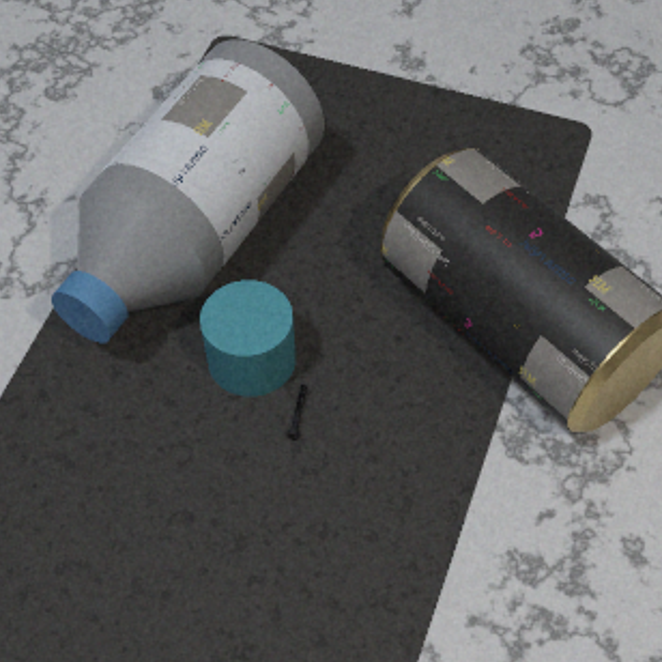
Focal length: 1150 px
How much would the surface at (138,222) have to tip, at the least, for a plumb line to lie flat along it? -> 52°
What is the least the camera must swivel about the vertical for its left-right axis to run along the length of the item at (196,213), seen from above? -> 60°
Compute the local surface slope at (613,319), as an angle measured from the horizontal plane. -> 10°
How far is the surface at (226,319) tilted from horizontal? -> 0°
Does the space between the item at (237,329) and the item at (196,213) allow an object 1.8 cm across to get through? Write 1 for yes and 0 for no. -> 0
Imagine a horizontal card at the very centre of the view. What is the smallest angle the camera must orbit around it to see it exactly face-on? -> 35°
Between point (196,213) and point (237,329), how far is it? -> 5.2 cm
